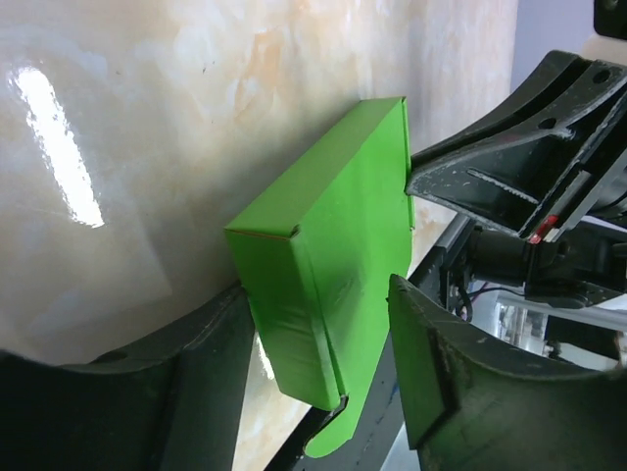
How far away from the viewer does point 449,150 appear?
0.219 metres

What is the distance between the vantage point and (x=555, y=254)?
38.3cm

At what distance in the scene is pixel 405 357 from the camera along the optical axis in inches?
4.64

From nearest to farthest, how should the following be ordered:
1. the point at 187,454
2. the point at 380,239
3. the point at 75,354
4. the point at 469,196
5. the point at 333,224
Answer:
the point at 187,454, the point at 75,354, the point at 333,224, the point at 380,239, the point at 469,196

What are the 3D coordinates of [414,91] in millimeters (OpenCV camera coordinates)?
(68, -101, 268)

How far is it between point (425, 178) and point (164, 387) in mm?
179

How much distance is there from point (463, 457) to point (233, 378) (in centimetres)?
6.5

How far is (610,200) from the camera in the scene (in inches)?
9.19

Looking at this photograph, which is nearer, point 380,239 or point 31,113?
point 31,113

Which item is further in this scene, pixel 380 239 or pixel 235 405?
pixel 380 239

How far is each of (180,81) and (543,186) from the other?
192mm

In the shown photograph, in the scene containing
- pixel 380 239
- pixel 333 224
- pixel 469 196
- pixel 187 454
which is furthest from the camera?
pixel 469 196

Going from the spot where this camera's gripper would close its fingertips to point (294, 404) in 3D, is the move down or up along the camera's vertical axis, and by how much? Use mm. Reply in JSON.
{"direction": "down", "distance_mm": 68}

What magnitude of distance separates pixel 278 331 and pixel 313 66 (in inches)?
4.45

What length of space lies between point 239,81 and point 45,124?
65mm

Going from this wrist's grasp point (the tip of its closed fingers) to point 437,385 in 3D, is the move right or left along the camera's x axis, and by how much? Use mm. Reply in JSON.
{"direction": "right", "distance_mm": 25}

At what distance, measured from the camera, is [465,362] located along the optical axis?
69 millimetres

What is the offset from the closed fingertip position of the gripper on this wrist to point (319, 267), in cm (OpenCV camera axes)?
(0.0, -0.9, -2.3)

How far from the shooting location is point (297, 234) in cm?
11.1

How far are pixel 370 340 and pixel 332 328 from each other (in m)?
0.046

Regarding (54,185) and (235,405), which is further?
(235,405)

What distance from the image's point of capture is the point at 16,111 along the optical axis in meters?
0.082

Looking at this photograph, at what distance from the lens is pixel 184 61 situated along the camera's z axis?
0.114 m

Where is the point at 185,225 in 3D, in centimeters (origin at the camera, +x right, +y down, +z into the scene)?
(-4.3, -0.4, 12.4)

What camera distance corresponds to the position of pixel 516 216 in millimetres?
228

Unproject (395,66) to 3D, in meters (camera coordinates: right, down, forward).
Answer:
(0.047, -0.105, 0.235)

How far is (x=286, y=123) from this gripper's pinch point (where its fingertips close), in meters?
0.068
